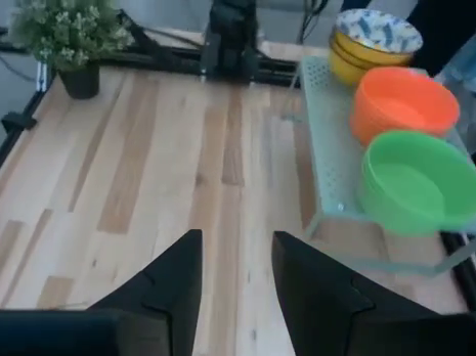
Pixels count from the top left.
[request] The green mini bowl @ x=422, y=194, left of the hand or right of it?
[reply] right
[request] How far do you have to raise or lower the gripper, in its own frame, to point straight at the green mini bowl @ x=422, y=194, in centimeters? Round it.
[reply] down by 9 centimeters
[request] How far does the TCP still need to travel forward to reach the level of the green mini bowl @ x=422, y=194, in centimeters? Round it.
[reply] 26 centimeters
